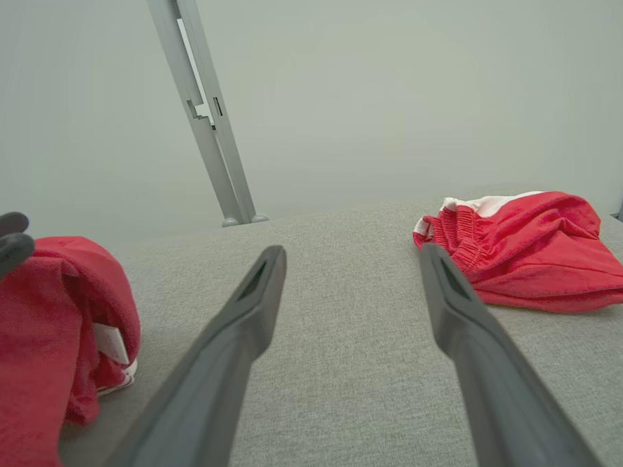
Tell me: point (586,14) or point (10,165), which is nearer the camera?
Point (586,14)

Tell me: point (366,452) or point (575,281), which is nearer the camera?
Point (366,452)

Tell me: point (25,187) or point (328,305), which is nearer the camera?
Point (328,305)

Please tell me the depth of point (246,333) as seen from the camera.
8.3 cm

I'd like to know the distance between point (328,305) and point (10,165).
80.4 cm

